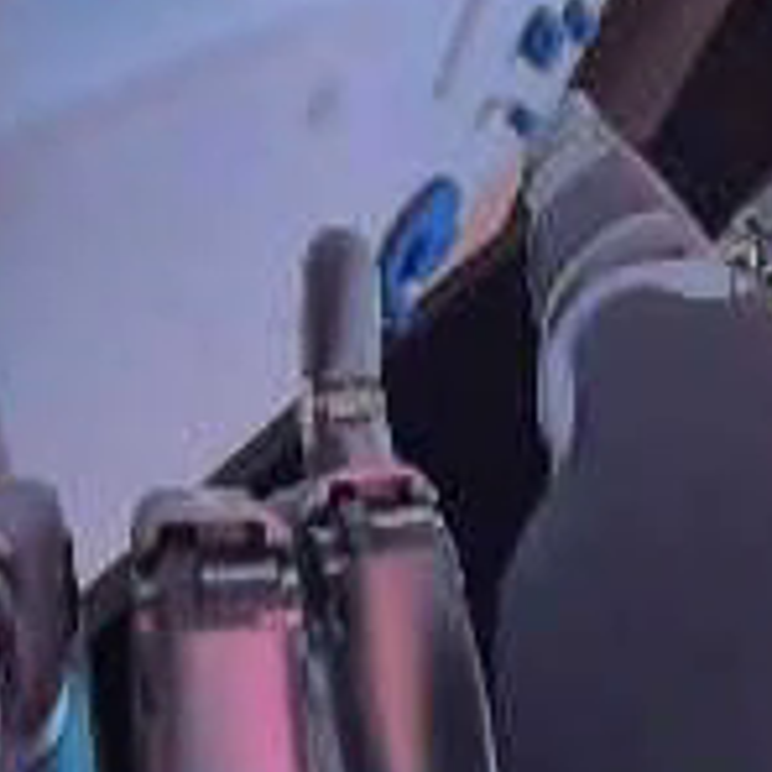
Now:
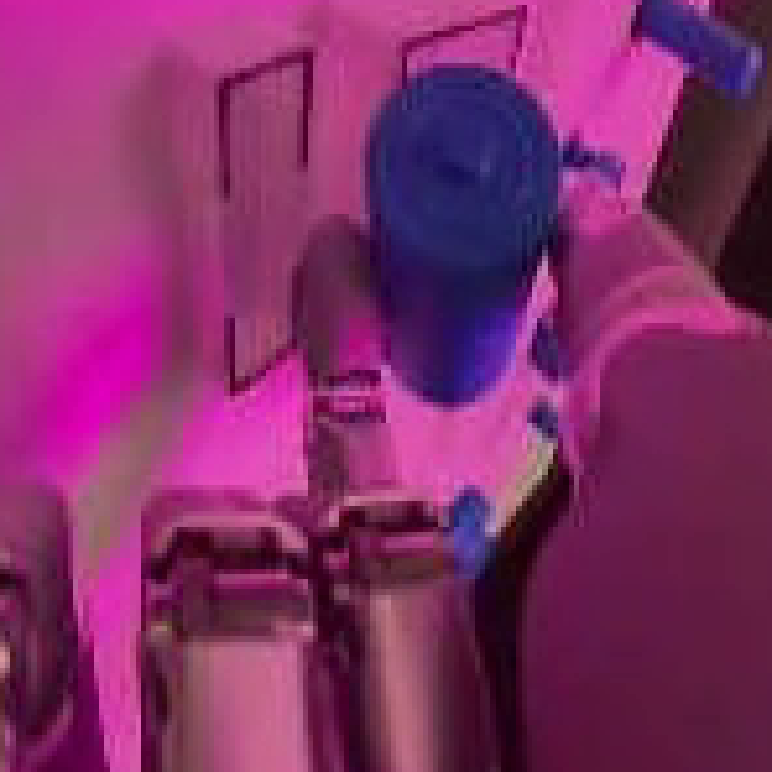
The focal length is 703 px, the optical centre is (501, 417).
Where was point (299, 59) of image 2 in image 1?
out of view
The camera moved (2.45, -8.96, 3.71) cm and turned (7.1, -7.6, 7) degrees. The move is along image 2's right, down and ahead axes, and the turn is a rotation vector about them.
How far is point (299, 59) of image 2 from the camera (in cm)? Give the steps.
In image 1: out of view, so can't triangulate
Depth ≈ 10.5 cm
